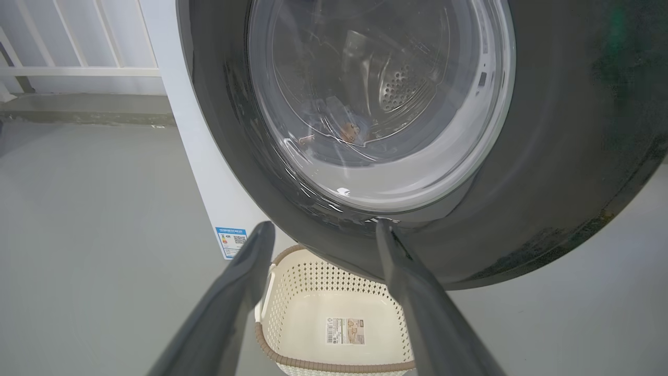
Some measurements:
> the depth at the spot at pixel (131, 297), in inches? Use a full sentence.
Measured from the camera, the spot at pixel (131, 297) is 21.3 inches away.
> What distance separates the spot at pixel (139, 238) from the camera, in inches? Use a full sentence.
Relative to the camera, the spot at pixel (139, 238) sits at a depth of 26.4 inches.
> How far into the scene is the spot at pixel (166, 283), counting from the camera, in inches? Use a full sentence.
In this image, the depth of the spot at pixel (166, 283) is roughly 22.5 inches.
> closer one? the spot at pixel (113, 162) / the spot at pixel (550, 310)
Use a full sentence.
In this photo, of the spot at pixel (113, 162) and the spot at pixel (550, 310), the one closer to the camera is the spot at pixel (550, 310).
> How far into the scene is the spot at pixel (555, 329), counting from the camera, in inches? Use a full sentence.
Looking through the camera, the spot at pixel (555, 329) is about 19.7 inches away.
